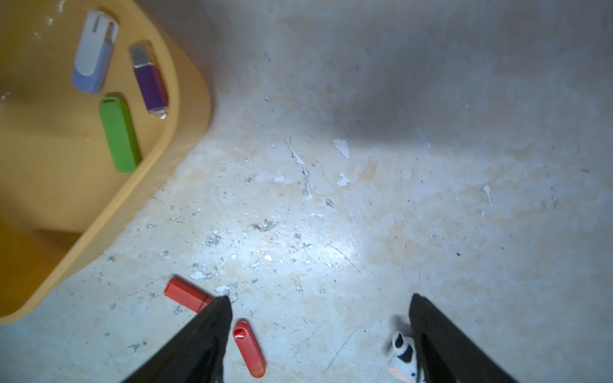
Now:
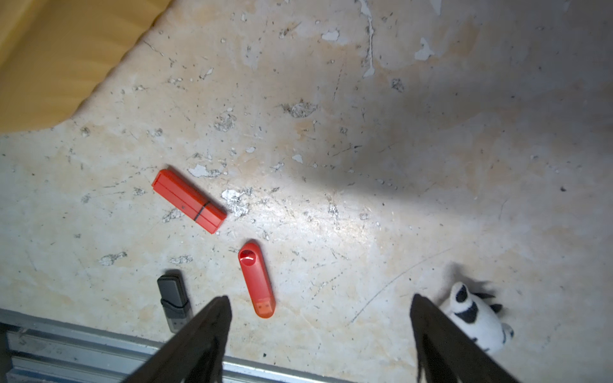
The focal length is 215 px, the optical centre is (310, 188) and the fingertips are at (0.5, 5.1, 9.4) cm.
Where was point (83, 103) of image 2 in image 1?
[110, 242]
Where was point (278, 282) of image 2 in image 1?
[266, 347]
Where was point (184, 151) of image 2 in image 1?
[185, 263]
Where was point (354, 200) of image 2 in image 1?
[313, 280]
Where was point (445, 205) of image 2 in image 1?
[379, 275]
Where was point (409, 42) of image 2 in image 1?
[332, 177]
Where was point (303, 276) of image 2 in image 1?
[285, 340]
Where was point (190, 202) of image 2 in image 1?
[192, 300]
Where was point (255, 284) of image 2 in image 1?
[248, 353]
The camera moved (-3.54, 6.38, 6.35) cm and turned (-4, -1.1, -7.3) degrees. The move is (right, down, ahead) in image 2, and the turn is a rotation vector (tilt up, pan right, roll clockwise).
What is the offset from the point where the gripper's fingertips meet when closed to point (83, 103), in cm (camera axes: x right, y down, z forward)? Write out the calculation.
Same point in image 1: (110, 242)
Lens distortion: small, but non-square pixels can throw off triangulation
Depth by eye ≈ 15.1 cm
Right of the camera ≈ -16.0 cm
Down from the camera ≈ -5.6 cm
Offset = (right, down, depth) - fingertips = (-16.0, -5.6, 15.1) - (0.5, 5.1, 9.4) = (-16.5, -10.7, 5.7) cm
Would closing now pinch that exact spot? no
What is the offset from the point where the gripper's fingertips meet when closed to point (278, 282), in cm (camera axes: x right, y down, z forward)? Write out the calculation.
Same point in image 1: (266, 347)
Lens distortion: small, but non-square pixels can throw off triangulation
Depth by eye ≈ 18.2 cm
Right of the camera ≈ -2.7 cm
Down from the camera ≈ 7.4 cm
Offset = (right, down, depth) - fingertips = (-2.7, 7.4, 18.2) - (0.5, 5.1, 9.4) = (-3.2, 2.3, 8.8) cm
Would closing now pinch that exact spot? no
